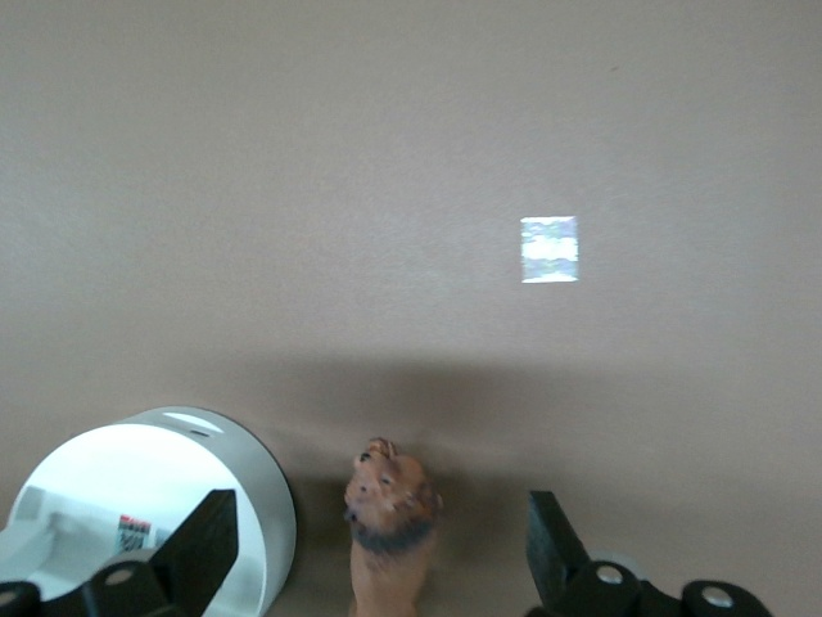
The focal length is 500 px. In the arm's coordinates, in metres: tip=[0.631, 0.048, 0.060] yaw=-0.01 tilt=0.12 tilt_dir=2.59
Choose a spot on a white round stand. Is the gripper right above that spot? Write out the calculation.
White round stand: pixel (167, 500)
Going straight down, the gripper lands at: (385, 498)
Offset right in the image ≈ -0.099 m
Offset up in the image ≈ -0.017 m
Image right, in the arm's axes = (cos(yaw), sin(yaw)) = (cos(-0.01), sin(-0.01)) = (1.000, -0.010)
Image up, in the arm's axes = (-sin(yaw), cos(yaw)) = (0.010, 1.000)
Move = offset right * image right + offset up * image up = -0.099 * (1.000, -0.010) + (-0.017) * (0.010, 1.000) = (-0.099, -0.016) m
New position = tip + move = (0.631, 0.048) + (-0.099, -0.016) = (0.532, 0.032) m
Length of the move = sqrt((-0.099)^2 + (-0.016)^2) = 0.100 m
Lined up (within 0.02 m)? 0.100 >= 0.02, so no
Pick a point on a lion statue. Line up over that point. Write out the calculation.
Lion statue: pixel (388, 527)
Going straight down, the gripper lands at: (385, 498)
Offset right in the image ≈ 0.001 m
Offset up in the image ≈ -0.010 m
Image right, in the arm's axes = (cos(yaw), sin(yaw)) = (cos(-0.01), sin(-0.01)) = (1.000, -0.010)
Image up, in the arm's axes = (-sin(yaw), cos(yaw)) = (0.010, 1.000)
Move = offset right * image right + offset up * image up = 0.001 * (1.000, -0.010) + (-0.010) * (0.010, 1.000) = (0.001, -0.010) m
New position = tip + move = (0.631, 0.048) + (0.001, -0.010) = (0.632, 0.038) m
Length of the move = sqrt(0.001^2 + (-0.010)^2) = 0.010 m
Lined up before moving (within 0.02 m)? 0.010 < 0.02, so yes
